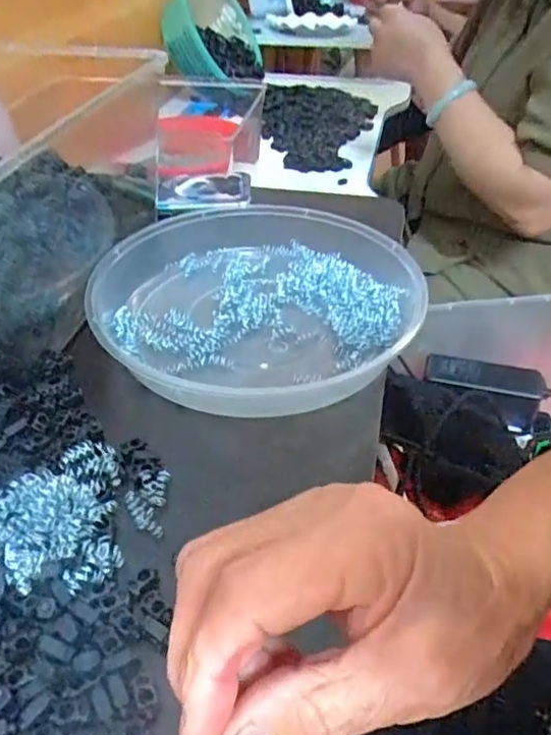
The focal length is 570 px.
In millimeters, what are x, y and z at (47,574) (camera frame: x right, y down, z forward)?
(-105, 96, 260)

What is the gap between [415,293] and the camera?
1.375 feet

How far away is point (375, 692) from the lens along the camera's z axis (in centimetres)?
15.1

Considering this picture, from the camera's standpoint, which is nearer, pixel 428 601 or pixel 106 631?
pixel 428 601

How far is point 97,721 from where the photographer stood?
0.221 m

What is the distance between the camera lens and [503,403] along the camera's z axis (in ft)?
2.138

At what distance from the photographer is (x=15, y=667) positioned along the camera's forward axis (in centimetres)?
23.6

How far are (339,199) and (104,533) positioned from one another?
45.4 centimetres

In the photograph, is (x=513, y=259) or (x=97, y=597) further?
(x=513, y=259)

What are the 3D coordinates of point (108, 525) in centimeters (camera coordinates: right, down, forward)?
(-8.5, 8.0, 28.7)

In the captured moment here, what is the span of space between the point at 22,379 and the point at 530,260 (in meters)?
0.776

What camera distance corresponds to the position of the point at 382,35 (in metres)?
0.761

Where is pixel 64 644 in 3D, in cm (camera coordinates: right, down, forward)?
(-8.8, 11.6, 23.4)

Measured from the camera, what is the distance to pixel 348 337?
1.329 feet

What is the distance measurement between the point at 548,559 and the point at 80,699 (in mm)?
187

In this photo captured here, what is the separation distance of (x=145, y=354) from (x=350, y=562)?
272 millimetres

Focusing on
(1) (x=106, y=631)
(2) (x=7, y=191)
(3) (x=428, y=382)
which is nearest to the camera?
(1) (x=106, y=631)

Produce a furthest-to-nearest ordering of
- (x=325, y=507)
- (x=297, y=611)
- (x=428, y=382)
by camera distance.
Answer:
(x=428, y=382), (x=325, y=507), (x=297, y=611)

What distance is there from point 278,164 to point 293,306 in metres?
0.588

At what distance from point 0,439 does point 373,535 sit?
0.245m

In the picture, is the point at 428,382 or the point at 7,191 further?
the point at 428,382

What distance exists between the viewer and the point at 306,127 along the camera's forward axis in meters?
1.028

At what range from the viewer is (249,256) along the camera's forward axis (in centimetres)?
49.7
